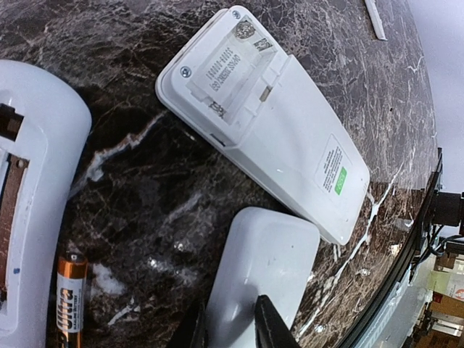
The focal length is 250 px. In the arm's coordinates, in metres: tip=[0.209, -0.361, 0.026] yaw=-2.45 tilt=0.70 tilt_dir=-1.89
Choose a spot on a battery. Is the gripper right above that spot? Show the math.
Battery: pixel (71, 264)
Going straight down, the gripper lands at: (231, 306)
Error right in the image ~ -0.056 m
Error up in the image ~ 0.030 m
Image right, in the arm's axes = (cos(yaw), sin(yaw)) = (cos(-2.45), sin(-2.45)) = (-0.770, -0.638)
Image up, in the arm's axes = (-sin(yaw), cos(yaw)) = (0.638, -0.770)
Move = error right * image right + error up * image up = -0.056 * (-0.770, -0.638) + 0.030 * (0.638, -0.770) = (0.062, 0.013) m
Goal = tip + move = (0.209, -0.361) + (0.062, 0.013) = (0.271, -0.348) m
Length of the move = sqrt(0.062**2 + 0.013**2) = 0.063 m
Lined up (within 0.02 m)? 0.063 >= 0.02, so no
